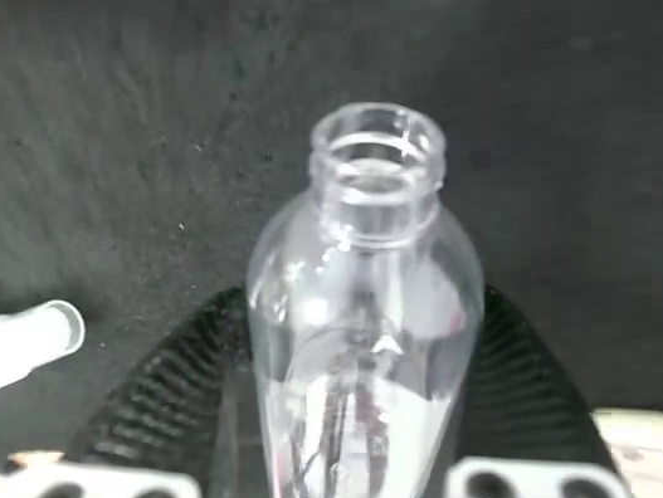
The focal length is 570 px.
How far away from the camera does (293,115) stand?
0.132m

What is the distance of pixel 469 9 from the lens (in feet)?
0.362

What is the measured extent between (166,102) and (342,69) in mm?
44

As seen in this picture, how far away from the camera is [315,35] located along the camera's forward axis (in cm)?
12.0

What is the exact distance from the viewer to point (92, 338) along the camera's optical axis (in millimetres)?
196

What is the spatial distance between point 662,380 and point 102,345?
173mm

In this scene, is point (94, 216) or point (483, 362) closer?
point (483, 362)

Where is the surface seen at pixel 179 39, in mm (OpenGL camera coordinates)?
(-34, 47, -126)

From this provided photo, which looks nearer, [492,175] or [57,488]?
[57,488]

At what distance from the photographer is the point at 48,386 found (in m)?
0.217

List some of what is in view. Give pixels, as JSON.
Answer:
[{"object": "uncapped clear bottle", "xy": [370, 306]}]

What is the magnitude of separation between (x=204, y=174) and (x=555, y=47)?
0.287 ft

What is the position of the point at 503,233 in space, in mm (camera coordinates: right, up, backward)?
(43, 4, -140)

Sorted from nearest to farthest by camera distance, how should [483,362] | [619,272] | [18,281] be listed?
1. [483,362]
2. [619,272]
3. [18,281]

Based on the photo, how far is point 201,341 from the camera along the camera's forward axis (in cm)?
11.2

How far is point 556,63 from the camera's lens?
114 millimetres

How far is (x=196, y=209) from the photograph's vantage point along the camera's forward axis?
0.506ft

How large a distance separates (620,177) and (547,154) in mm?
17
